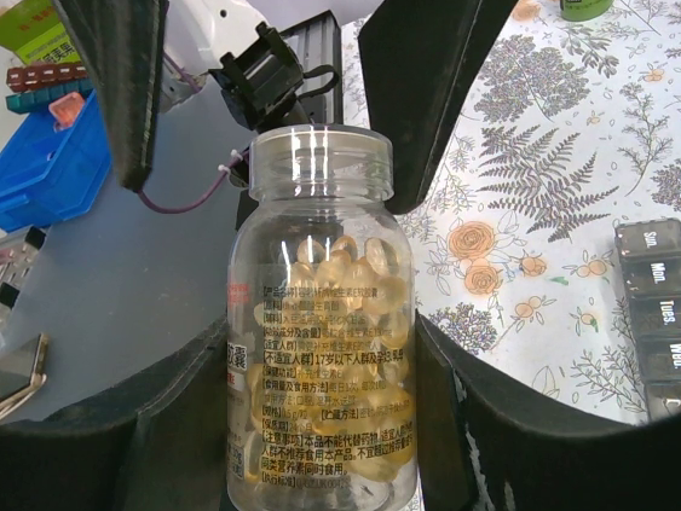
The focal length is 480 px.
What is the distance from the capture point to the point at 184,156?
27.59 inches

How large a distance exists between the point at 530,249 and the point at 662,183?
0.109 metres

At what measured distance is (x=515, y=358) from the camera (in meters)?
0.333

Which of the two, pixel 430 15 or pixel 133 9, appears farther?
pixel 430 15

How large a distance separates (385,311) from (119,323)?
1.663ft

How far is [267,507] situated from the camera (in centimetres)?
10.5

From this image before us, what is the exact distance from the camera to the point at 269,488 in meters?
0.106

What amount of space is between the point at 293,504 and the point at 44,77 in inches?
37.94

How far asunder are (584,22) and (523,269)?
315 mm

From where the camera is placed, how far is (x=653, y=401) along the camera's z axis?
0.274 meters

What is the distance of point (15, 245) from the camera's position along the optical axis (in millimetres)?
729

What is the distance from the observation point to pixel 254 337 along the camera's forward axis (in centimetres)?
11.0

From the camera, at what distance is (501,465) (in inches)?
2.59

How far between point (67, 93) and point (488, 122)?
72.9 cm

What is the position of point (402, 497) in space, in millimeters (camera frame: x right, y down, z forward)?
(15, 58, 113)

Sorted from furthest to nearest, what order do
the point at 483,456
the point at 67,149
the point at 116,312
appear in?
1. the point at 67,149
2. the point at 116,312
3. the point at 483,456

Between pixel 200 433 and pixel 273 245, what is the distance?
4.3 cm

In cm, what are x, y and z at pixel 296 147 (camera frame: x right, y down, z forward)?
(-1.0, -2.5, 11.2)

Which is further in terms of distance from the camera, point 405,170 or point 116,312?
point 116,312

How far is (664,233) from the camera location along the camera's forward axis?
0.317 metres

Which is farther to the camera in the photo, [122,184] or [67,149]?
[67,149]

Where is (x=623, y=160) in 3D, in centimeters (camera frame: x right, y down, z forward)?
(23.1, -7.8, 39.0)

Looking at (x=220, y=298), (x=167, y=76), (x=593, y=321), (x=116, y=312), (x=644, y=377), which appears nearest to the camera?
(x=644, y=377)
